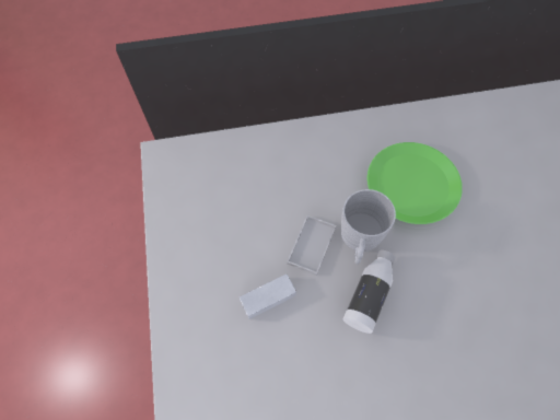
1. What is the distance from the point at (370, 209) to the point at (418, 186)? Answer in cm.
12.0
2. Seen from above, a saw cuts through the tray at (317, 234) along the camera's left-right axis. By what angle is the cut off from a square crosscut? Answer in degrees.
23
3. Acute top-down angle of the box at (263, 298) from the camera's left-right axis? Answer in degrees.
27
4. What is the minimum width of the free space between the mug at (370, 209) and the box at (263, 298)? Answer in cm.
11.1
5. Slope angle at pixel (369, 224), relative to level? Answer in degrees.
0
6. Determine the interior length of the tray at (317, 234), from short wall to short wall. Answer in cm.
9.5
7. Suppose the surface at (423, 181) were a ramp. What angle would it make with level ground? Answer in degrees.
0
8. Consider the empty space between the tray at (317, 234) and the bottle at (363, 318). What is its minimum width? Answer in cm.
7.2
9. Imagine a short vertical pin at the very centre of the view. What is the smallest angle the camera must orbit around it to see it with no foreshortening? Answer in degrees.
64
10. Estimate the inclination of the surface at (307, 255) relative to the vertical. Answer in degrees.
90
